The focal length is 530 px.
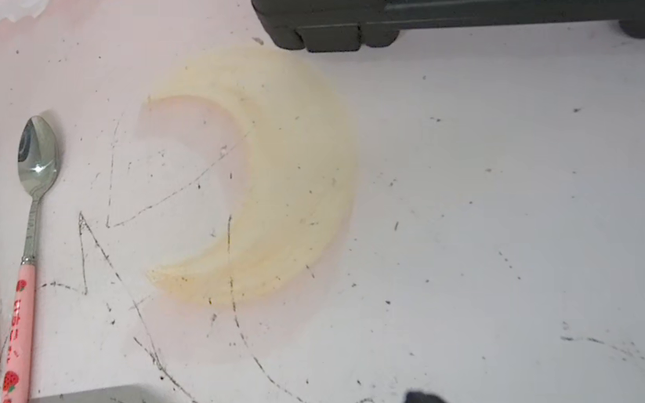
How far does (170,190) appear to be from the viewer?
30.9 centimetres

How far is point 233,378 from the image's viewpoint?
0.881ft

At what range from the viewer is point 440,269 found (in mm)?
270

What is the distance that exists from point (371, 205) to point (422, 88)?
0.065 m

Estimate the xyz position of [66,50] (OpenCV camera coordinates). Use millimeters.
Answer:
(-196, -109, 366)

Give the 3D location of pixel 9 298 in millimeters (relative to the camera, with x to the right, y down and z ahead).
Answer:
(-198, 61, 305)

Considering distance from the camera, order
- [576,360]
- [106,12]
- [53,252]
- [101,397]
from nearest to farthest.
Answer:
[576,360] < [101,397] < [53,252] < [106,12]

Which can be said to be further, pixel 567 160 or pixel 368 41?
pixel 368 41

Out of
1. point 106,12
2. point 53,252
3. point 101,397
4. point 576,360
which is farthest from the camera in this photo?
point 106,12

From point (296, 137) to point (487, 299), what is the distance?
4.48 inches

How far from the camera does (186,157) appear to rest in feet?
1.029

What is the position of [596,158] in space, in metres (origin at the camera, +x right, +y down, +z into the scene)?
(0.110, -0.020, 0.275)

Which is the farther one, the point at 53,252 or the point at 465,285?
the point at 53,252

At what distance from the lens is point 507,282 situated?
264 mm

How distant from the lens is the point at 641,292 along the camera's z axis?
0.841 ft

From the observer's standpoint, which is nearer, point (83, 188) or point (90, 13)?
point (83, 188)

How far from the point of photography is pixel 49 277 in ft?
0.998

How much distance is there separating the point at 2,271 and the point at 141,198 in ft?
0.361

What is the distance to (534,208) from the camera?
272mm

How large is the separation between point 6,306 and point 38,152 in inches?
3.82

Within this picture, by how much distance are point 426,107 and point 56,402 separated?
0.817 ft

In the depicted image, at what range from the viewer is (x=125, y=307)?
290 millimetres

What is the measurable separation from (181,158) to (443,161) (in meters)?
0.142
